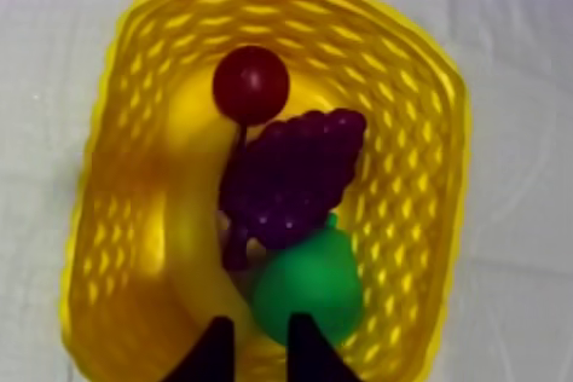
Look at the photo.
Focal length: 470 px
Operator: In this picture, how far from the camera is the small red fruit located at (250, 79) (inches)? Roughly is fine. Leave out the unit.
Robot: 10
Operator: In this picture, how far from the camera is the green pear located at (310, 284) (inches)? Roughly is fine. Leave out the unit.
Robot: 10
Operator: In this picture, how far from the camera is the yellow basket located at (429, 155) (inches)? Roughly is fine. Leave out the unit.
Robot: 10
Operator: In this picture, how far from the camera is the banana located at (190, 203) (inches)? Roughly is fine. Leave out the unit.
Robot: 11
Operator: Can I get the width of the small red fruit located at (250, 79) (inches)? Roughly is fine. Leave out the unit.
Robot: 2
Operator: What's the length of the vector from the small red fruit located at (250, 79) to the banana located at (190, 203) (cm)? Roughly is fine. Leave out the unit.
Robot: 8
